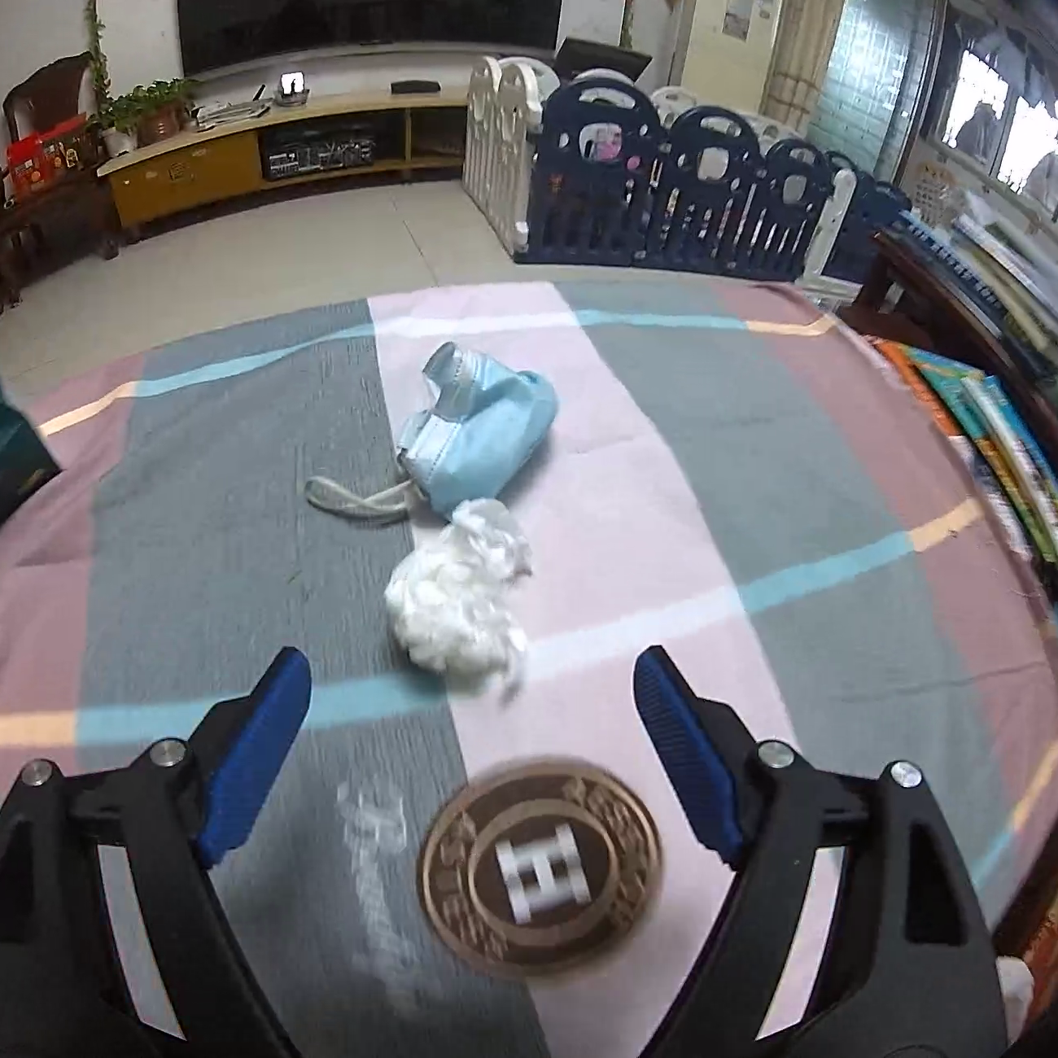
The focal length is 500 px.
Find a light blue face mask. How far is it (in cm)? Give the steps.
Position in the image: (483, 436)
Endpoints: (372, 518), (518, 372)
Size in the image = sqrt((518 - 372)^2 + (518 - 372)^2) = 206 px
Actual size ≈ 8.7 cm
Distance from the camera = focal length * actual size / size in the image = 500 * 8.7 / 206 = 21.1 cm
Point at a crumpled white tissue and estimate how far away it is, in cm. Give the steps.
Position in the image: (458, 599)
Endpoints: (385, 589), (507, 597)
Size in the image = sqrt((507 - 385)^2 + (597 - 589)^2) = 122 px
Actual size ≈ 4.0 cm
Distance from the camera = focal length * actual size / size in the image = 500 * 4.0 / 122 = 16.4 cm
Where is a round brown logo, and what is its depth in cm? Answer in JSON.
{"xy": [539, 863], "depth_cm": 13.6}
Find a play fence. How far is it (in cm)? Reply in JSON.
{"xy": [653, 180], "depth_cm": 111.5}
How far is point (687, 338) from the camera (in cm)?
30.5
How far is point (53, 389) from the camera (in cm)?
25.4
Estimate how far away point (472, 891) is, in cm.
13.0
